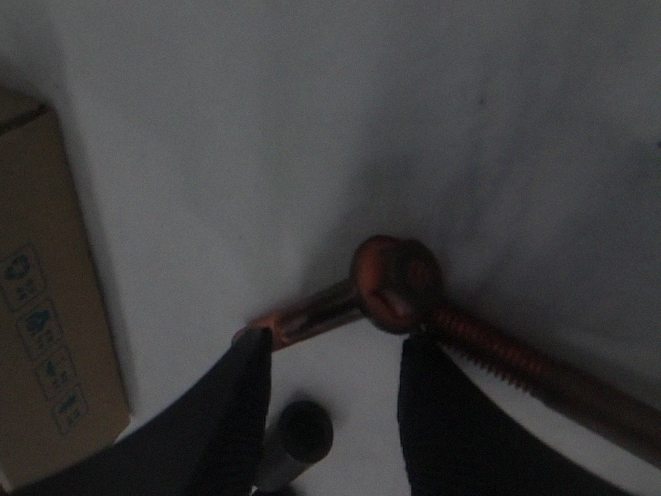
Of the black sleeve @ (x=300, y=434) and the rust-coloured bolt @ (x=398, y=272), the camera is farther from the black sleeve.
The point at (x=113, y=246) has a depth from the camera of 16 centimetres.
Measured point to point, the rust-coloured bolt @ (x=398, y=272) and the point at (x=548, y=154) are 3 centimetres apart.
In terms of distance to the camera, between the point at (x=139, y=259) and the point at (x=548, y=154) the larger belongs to the point at (x=139, y=259).
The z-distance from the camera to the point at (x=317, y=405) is 15 centimetres.
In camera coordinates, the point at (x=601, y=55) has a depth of 7 centimetres.
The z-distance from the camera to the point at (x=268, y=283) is 13 centimetres.
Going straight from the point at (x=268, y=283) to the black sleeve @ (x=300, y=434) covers 5 centimetres.
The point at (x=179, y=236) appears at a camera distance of 14 centimetres.
